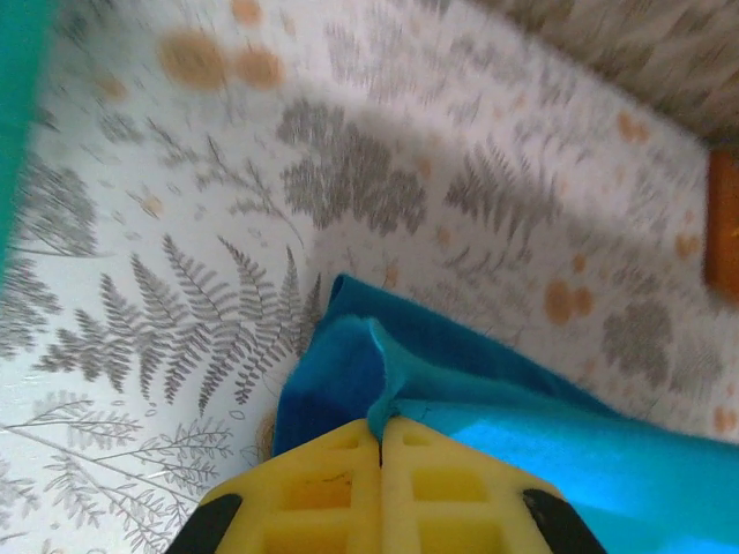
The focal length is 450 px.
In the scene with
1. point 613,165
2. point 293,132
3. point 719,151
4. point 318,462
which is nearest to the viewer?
point 318,462

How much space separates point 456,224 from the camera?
1.223ft

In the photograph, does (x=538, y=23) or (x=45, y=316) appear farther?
(x=538, y=23)

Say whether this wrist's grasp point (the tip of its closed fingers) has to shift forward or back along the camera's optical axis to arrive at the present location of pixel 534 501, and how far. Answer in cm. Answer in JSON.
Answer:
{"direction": "back", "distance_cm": 3.3}

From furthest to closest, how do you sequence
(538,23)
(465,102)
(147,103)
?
(538,23)
(465,102)
(147,103)

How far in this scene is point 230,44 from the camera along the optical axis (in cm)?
28.3

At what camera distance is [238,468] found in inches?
10.20

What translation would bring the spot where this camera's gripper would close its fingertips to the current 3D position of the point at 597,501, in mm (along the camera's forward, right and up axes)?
(49, 70, -37)

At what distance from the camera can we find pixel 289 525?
0.060 meters

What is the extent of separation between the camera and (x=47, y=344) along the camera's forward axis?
21.7 centimetres

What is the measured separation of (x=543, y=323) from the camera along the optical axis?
0.420 m

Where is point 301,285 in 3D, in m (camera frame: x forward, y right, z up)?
(0.293, -0.046, -0.005)

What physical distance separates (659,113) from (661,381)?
1.178 feet

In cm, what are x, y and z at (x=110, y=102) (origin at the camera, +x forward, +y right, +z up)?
(24.3, -14.4, 9.6)

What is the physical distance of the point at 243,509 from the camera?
0.198 ft

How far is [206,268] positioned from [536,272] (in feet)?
0.977

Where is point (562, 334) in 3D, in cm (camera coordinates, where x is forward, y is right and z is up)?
(43.4, 18.3, -5.5)

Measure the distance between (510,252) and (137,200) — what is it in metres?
0.301

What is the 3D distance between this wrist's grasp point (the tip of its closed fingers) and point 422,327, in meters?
0.244

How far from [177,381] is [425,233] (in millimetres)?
205

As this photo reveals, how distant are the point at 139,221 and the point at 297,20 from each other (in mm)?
179

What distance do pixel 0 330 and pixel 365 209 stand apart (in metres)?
0.219

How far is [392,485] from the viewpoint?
0.065 meters

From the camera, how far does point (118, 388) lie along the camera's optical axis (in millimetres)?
231

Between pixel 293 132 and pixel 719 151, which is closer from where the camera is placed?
pixel 293 132

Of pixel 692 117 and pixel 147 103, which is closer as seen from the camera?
pixel 147 103

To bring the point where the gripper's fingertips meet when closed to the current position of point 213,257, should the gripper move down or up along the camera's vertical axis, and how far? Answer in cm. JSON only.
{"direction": "up", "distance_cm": 4.6}
